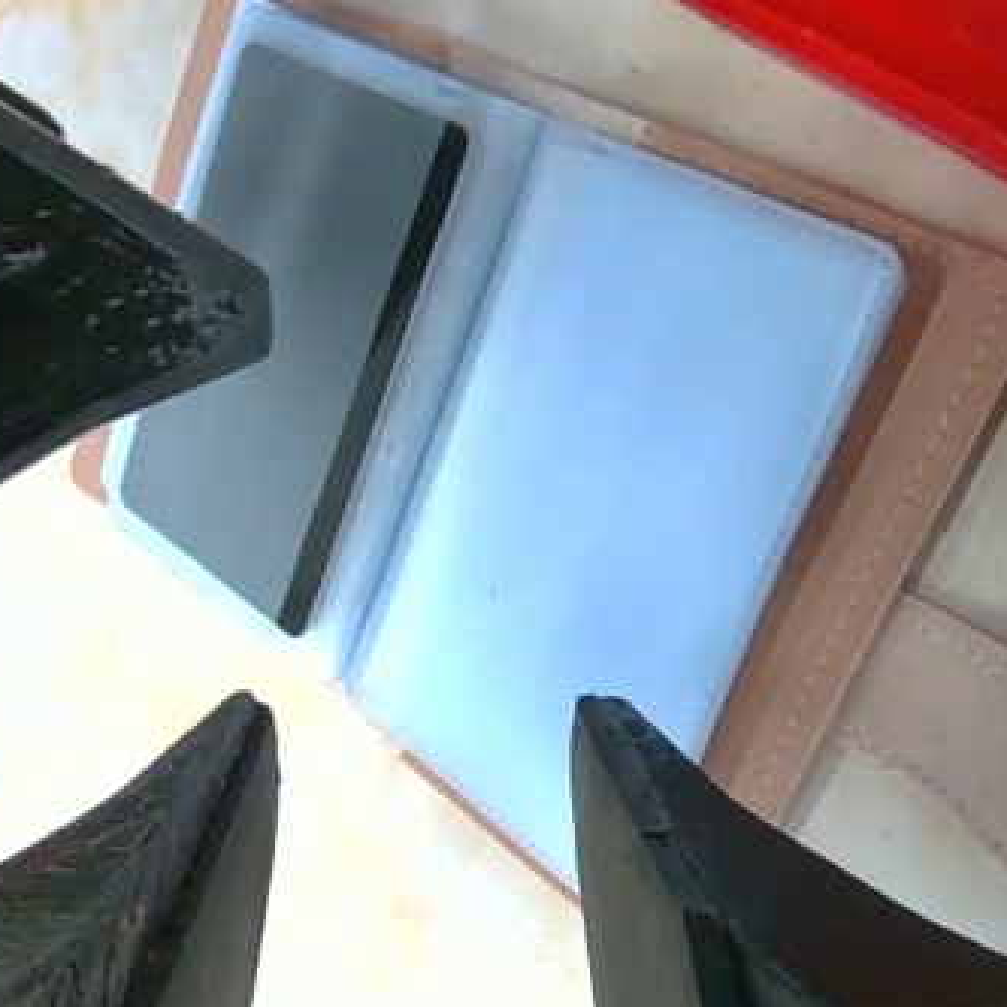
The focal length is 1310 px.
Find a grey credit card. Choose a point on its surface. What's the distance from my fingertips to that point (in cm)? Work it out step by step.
Where the fingertips would meet: at (428, 722), depth ≈ 14.9 cm
Grey credit card: at (334, 167), depth ≈ 20.6 cm
Ahead = object depth − fingertip depth = 20.6 − 14.9 = 5.7 cm
Right of the fingertips ≈ -1.6 cm
Down from the fingertips ≈ -7.9 cm
Straight-line distance = √(ahead² + right² + down²) = √(5.7² + (-1.6)² + (-7.9)²) = 9.9 cm
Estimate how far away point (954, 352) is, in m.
0.16
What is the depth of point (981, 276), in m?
0.15
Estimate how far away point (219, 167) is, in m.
0.22
